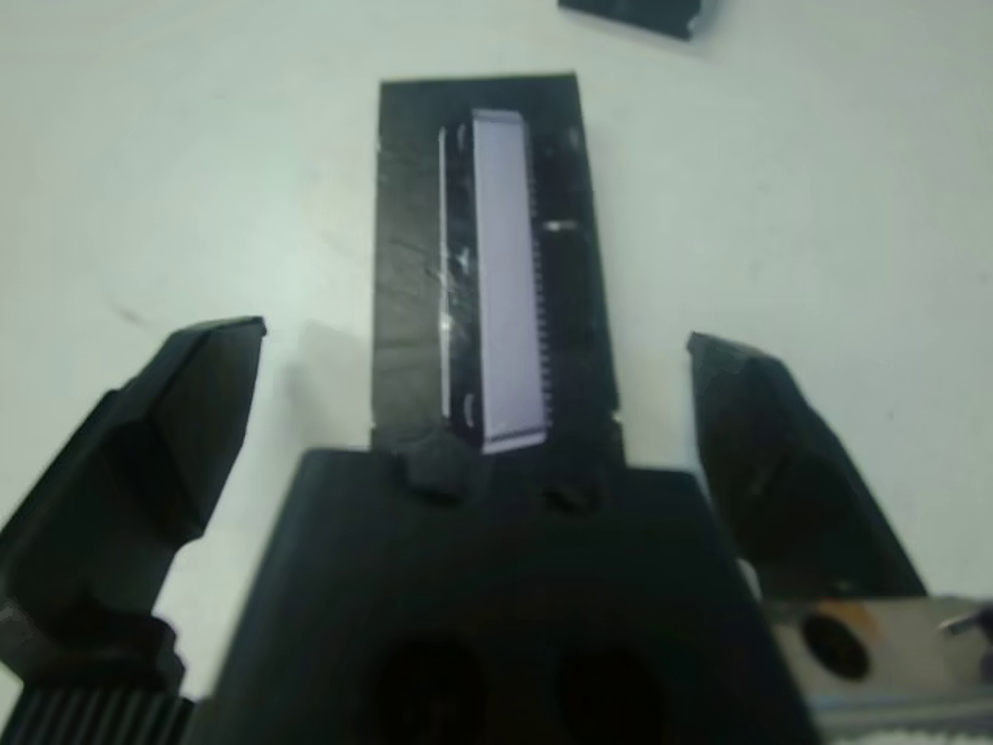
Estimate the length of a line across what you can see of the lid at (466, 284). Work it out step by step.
Actual span ≈ 5.3 cm
Edge pixels: (375, 287), (600, 280)
Span in the image = sqrt((600 - 375)^2 + (287 - 280)^2) = 225 px
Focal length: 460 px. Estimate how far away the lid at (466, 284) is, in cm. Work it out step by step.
Distance from the camera = focal length * actual span / span in the image = 460 * 5.3 / 225 = 10.8 cm
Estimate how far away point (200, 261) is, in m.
0.140
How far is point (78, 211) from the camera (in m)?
0.146
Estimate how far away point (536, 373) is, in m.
0.101
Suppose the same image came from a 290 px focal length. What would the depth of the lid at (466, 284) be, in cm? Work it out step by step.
Distance from the camera = focal length * actual span / span in the image = 290 * 5.3 / 225 = 6.8 cm
